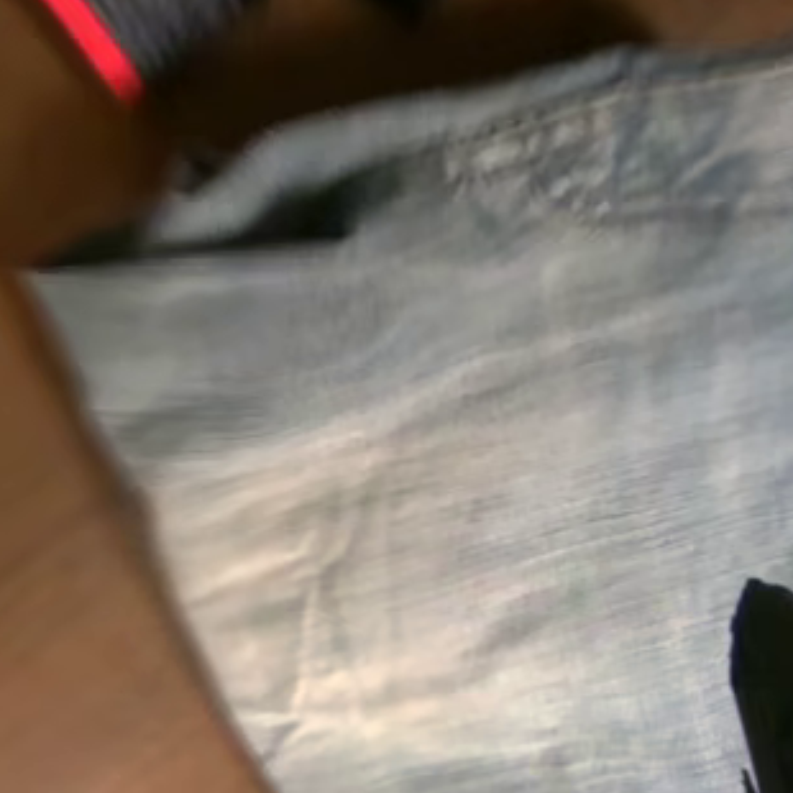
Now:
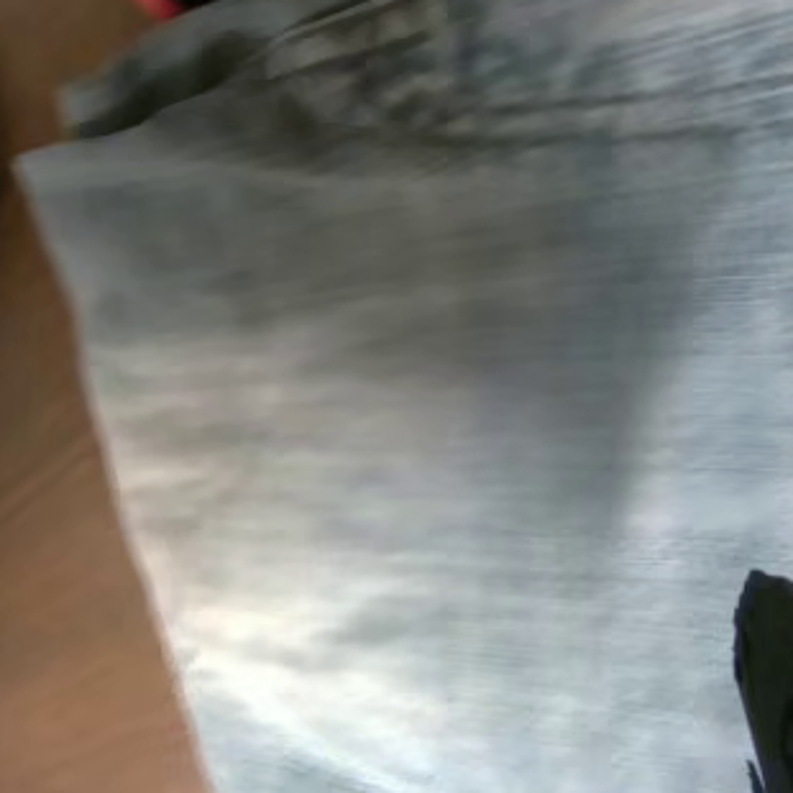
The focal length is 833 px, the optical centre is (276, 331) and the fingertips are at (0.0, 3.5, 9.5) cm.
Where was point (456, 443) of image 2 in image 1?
[571, 454]
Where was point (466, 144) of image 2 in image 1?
[603, 224]
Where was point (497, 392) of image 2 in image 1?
[607, 410]
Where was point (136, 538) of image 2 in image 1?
[207, 643]
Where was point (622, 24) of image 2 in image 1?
[761, 137]
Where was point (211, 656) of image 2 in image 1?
[323, 718]
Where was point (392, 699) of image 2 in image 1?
[536, 678]
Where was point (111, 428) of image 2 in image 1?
[178, 543]
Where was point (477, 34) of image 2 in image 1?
[633, 141]
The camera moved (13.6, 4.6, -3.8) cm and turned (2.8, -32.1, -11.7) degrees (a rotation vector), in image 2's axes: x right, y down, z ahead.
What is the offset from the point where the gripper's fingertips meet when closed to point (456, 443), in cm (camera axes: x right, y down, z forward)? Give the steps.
Same point in image 1: (571, 454)
Lens distortion: small
Without the rotation = (571, 454) rotated by (-2.8, 32.1, 11.7) degrees = (1268, 722)
Parallax in x = 1268 - 456 = 812 px
Pixels from centre = 1268 - 276 = 992 px
Depth = (focal length * move right - pixels from centre * move ahead) / parallax = (833 * 13.6 - 992 * (-3.8)) / 812 = (11328.8 - (-3769.6)) / 812 = 15098.4 / 812 = 18.6 cm
Right of the camera = (x - centre x) * depth / focal length = (456 - 276) * 18.6 / 833 = 4.0 cm
Down from the camera = (y - centre y) * depth / focal length = (443 - 331) * 18.6 / 833 = 2.5 cm
Offset = (right, down, depth) - fingertips = (4.0, 2.5, 18.6) - (0.0, 3.5, 9.5) = (4.0, -1.0, 9.1) cm
If I closed now, would that point be between the fingertips? no
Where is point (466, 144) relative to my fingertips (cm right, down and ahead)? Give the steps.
Same point in image 1: (603, 224)
Lens distortion: small
Without the rotation = (603, 224) rotated by (-2.8, 32.1, 11.7) degrees = (1420, 391)
Parallax in x = 1420 - 466 = 954 px
Pixels from centre = 1420 - 276 = 1144 px
Depth = (focal length * move right - pixels from centre * move ahead) / parallax = (833 * 13.6 - 1144 * (-3.8)) / 954 = (11328.8 - (-4347.2)) / 954 = 15676 / 954 = 16.4 cm
Right of the camera = (x - centre x) * depth / focal length = (466 - 276) * 16.4 / 833 = 3.7 cm
Down from the camera = (y - centre y) * depth / focal length = (144 - 331) * 16.4 / 833 = -3.7 cm
Offset = (right, down, depth) - fingertips = (3.7, -3.7, 16.4) - (0.0, 3.5, 9.5) = (3.7, -7.2, 6.9) cm
If I closed now, would that point be between the fingertips? no
